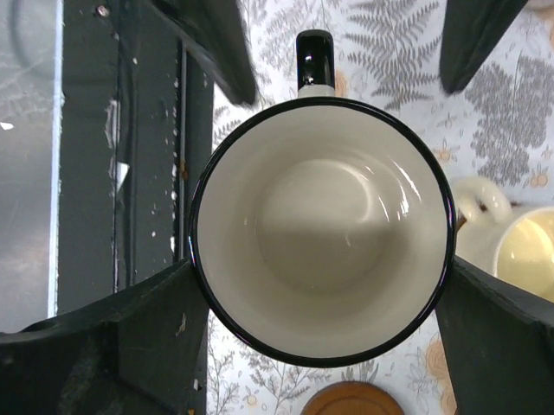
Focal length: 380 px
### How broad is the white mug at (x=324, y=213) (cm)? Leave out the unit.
8.7

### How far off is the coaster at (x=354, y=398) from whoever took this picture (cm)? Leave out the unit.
35.0

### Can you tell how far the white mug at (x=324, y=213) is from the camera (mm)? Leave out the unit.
143

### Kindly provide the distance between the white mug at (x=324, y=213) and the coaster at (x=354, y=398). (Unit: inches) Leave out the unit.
10.7

